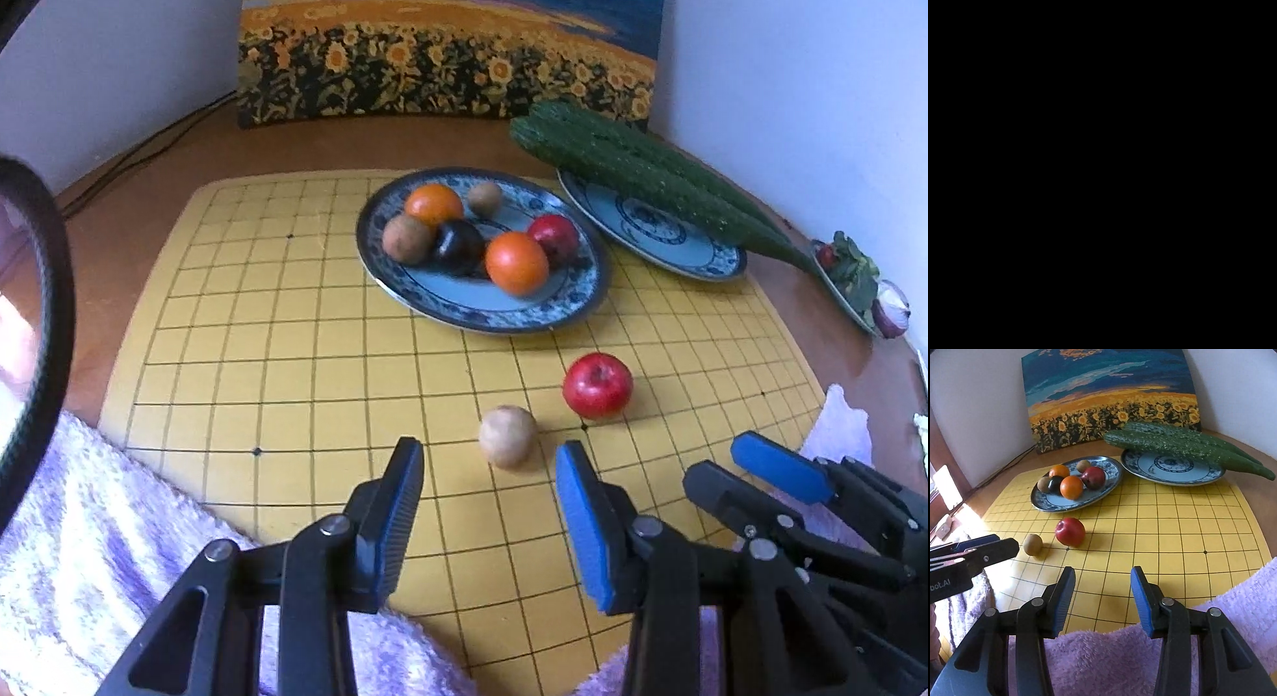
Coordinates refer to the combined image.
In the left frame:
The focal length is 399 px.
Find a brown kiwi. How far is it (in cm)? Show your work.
Pixel: (508, 434)
Edges: (508, 404), (508, 470)
Size in pixels = 470 - 404 = 66 px
Actual size ≈ 2.5 cm
Distance from the camera = focal length · actual size / size in pixels = 399 · 2.5 / 66 = 15.1 cm
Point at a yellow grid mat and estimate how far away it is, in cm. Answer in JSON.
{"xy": [277, 359], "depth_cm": 16.3}
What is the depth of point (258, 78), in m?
0.276
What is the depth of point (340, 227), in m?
0.224
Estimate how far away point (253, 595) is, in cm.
6.0
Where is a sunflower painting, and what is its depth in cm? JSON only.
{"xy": [452, 14], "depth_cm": 30.0}
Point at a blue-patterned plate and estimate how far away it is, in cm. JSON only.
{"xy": [556, 307], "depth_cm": 20.8}
